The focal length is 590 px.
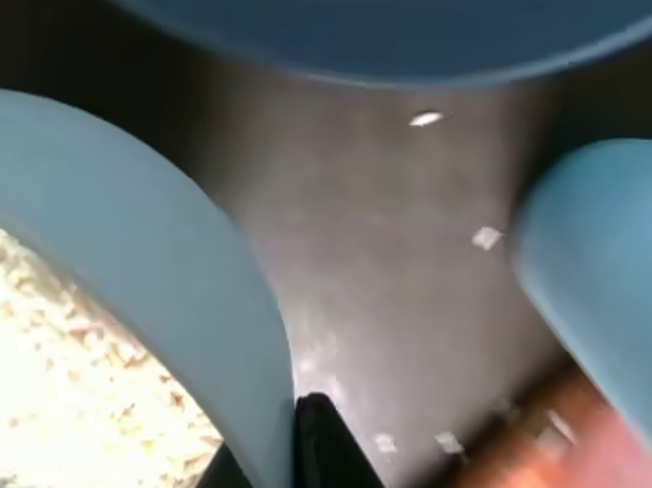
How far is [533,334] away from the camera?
195mm

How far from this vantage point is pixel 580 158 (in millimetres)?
167

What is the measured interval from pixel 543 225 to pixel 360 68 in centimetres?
7.9

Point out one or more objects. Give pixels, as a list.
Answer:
- bowl wall (153, 233)

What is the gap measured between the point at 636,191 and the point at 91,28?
13.3 centimetres

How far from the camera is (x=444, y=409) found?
0.20 metres

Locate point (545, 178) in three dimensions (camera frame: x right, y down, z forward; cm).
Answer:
(6.3, -1.9, 17.3)

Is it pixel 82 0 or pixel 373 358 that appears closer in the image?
pixel 82 0

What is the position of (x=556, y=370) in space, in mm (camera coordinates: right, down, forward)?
(75, 41, 201)

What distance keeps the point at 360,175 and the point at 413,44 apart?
5.3 centimetres

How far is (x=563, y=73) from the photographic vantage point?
0.17 m

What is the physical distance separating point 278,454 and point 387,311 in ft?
0.37

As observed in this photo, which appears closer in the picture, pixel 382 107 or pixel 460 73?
pixel 460 73

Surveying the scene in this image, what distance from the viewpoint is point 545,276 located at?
0.518 ft

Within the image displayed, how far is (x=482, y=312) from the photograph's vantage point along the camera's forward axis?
18.9cm

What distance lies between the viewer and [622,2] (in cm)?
11.7

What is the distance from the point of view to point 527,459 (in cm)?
19.1

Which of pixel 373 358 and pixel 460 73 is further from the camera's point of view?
pixel 373 358
